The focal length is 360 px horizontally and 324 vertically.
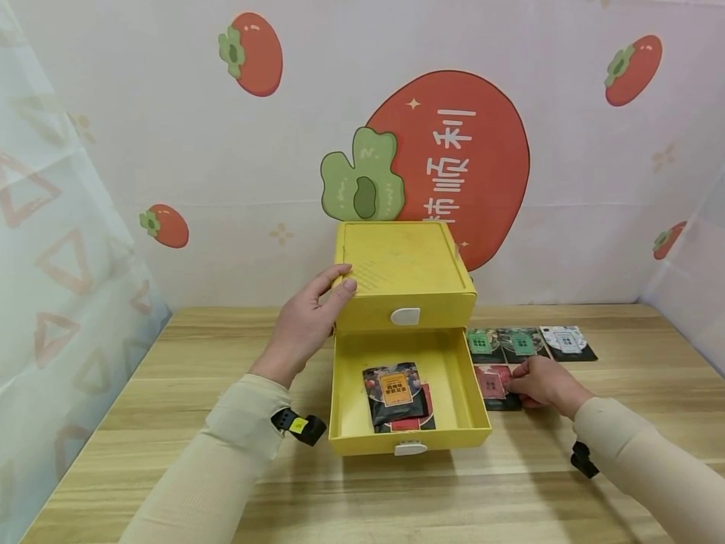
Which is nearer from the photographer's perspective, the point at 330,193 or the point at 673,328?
the point at 330,193

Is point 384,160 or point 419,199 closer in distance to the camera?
point 384,160

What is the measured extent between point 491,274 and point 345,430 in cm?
42.2

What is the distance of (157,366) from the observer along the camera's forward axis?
0.627 metres

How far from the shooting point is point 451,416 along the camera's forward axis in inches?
18.03

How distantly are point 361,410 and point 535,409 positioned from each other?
0.276m

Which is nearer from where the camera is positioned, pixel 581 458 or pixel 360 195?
pixel 581 458

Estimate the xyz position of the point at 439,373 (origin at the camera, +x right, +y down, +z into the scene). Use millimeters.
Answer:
(112, 163, 505)

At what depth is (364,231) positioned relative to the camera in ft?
1.881

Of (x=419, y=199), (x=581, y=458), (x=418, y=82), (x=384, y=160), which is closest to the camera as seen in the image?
(x=581, y=458)

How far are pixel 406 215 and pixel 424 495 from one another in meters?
0.454

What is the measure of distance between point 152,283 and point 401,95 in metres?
0.603

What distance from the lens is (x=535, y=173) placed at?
54.5 cm

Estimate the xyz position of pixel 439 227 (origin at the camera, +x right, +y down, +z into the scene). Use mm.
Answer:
(127, -83, 580)

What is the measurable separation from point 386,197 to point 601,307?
21.93 inches

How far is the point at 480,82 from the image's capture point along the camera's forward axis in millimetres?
468

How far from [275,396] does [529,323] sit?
531mm

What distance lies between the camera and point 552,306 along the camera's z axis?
0.733 meters

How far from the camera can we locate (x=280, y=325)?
0.410 meters

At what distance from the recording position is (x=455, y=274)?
0.475m

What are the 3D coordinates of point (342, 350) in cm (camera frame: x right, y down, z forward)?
(-2.9, 13.0, 54.0)

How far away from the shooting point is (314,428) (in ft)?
1.284

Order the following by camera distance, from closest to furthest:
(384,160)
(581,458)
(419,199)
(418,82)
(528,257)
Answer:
1. (581,458)
2. (418,82)
3. (384,160)
4. (419,199)
5. (528,257)
